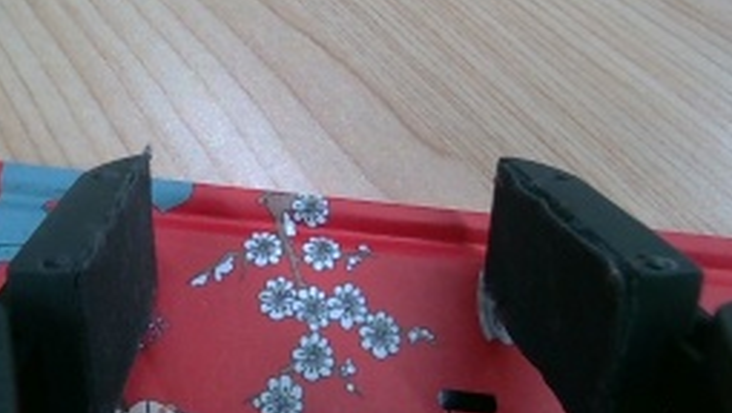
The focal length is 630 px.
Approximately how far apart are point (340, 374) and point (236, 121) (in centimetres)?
6.1

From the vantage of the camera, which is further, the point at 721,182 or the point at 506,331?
the point at 721,182

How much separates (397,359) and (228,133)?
0.060 metres

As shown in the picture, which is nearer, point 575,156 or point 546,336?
point 546,336

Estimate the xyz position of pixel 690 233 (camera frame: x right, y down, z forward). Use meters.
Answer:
(0.061, 0.005, 0.131)

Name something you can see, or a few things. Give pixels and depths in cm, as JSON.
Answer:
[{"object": "red cover", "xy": [297, 325], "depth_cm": 10.4}]

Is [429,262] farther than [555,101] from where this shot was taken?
No

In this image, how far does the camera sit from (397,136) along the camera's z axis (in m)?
0.137

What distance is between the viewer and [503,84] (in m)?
0.148

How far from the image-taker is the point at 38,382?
6.3 cm

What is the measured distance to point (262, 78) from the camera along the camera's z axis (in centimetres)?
14.0

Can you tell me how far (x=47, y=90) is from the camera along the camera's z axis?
131 mm

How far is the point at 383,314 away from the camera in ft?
0.350

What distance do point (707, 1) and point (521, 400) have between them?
0.122m

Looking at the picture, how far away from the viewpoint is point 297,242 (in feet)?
0.363

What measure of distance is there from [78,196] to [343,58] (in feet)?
0.275

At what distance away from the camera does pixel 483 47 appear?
6.01 inches

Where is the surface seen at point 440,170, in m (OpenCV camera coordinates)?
(0.015, -0.008, 0.135)
